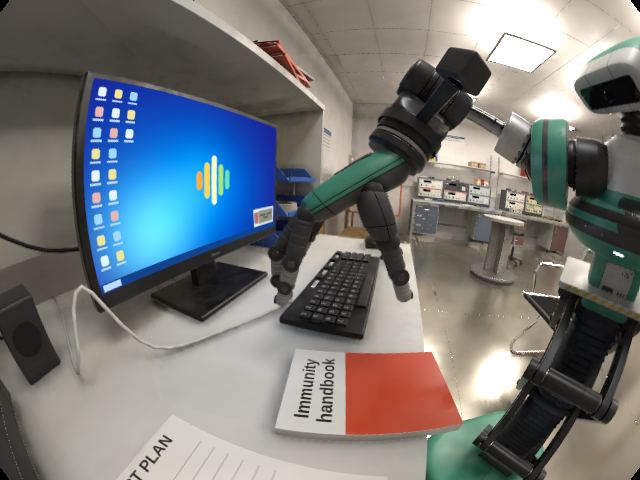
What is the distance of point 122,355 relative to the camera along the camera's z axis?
216 millimetres

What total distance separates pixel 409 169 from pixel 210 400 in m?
0.304

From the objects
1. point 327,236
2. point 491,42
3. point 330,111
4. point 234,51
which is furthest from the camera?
point 330,111

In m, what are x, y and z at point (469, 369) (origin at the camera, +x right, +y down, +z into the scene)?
(0.952, 0.825, 1.138)

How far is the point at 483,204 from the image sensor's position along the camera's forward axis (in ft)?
12.943

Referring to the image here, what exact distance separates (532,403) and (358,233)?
3419mm

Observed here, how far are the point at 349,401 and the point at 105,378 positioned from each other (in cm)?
29.5

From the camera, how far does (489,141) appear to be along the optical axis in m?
3.886

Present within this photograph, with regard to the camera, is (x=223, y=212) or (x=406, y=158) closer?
(x=406, y=158)

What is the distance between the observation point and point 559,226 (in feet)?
10.054

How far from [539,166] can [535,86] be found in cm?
381.9

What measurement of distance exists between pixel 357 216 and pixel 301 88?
4716mm

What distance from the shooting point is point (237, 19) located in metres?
1.044

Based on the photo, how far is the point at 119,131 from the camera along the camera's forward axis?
19.7 centimetres

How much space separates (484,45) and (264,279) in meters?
3.220

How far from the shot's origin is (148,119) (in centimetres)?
23.4

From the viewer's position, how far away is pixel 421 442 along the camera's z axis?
0.149 meters

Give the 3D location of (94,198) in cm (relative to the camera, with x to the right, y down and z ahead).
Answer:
(-26.4, -4.9, 18.4)

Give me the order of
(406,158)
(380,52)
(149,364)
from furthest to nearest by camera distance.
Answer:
1. (380,52)
2. (149,364)
3. (406,158)

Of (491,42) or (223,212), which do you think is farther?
(491,42)

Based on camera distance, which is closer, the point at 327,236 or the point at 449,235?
the point at 327,236

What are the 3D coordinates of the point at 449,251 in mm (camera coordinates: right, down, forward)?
(2281, 203, 3739)

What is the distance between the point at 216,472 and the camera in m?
0.113
